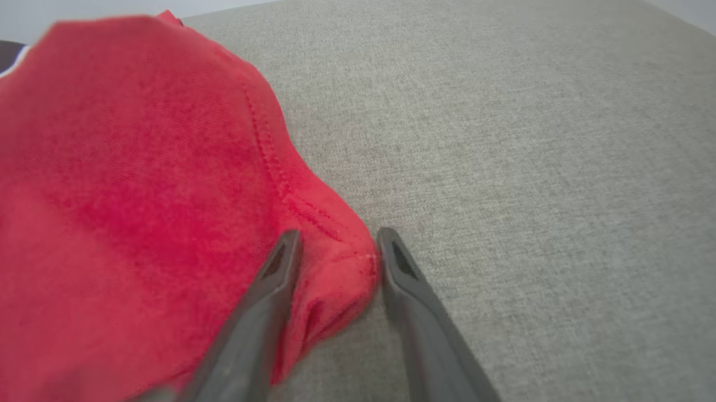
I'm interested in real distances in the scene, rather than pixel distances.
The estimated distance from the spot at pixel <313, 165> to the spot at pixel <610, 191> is 113 millimetres.
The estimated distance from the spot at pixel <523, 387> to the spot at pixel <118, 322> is 117 millimetres.
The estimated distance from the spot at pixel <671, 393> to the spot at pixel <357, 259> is 92 millimetres.
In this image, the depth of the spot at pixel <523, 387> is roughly 76 millimetres.
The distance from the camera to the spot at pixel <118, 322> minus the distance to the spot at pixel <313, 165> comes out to -43 millimetres.
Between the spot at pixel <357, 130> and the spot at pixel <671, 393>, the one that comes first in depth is the spot at pixel <671, 393>.
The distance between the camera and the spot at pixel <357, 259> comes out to 96 millimetres.
